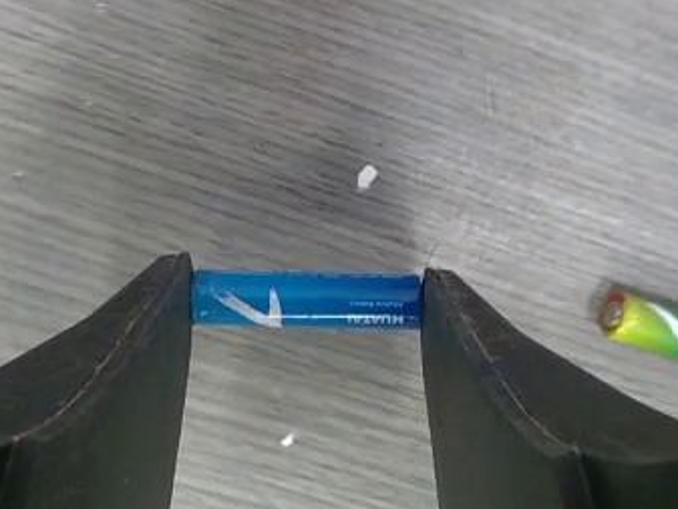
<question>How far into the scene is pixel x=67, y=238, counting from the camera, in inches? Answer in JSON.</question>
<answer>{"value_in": 6.3}</answer>
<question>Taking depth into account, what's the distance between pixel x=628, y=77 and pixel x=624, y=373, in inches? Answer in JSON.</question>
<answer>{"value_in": 2.6}</answer>
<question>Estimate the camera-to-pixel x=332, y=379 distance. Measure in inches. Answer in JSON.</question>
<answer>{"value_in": 6.8}</answer>
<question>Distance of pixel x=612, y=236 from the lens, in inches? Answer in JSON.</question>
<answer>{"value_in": 6.6}</answer>
